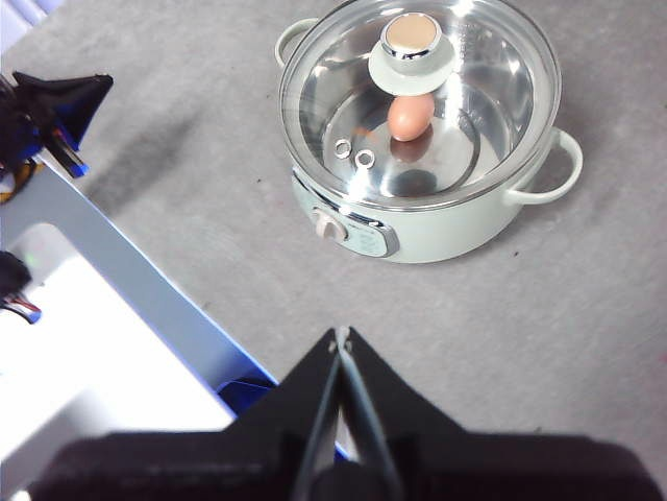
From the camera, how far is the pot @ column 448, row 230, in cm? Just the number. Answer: 39.3
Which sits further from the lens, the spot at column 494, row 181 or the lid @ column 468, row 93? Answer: lid @ column 468, row 93
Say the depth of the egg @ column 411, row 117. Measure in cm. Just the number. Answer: 45.6
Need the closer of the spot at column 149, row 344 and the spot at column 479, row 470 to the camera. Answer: spot at column 479, row 470
